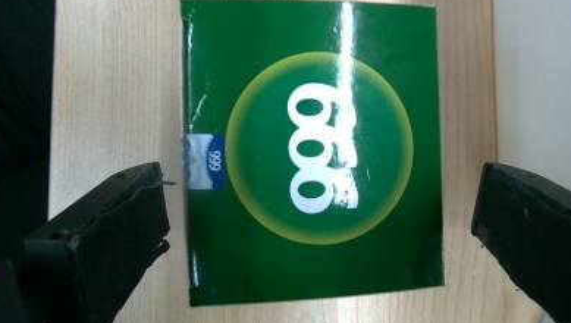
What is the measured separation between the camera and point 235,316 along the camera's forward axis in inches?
6.44

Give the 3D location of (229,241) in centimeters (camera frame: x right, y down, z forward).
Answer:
(-1.4, 2.0, 8.1)

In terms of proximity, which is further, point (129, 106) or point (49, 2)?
point (49, 2)

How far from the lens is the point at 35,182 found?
274 millimetres

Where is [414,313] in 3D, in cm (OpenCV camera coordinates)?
(7.0, 8.3, 17.2)

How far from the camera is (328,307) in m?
0.168

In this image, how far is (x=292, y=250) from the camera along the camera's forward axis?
0.270 ft

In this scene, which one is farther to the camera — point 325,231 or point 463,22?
point 463,22

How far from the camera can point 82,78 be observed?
0.157 meters

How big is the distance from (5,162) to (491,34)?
373mm

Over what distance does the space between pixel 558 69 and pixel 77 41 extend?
25.7 centimetres

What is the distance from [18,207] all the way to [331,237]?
0.290 meters

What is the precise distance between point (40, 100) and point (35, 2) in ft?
0.254

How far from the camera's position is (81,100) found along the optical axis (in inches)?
6.19

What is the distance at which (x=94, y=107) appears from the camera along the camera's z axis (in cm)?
15.8

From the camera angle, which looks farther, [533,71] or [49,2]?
[49,2]

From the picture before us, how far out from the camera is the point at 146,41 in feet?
0.523
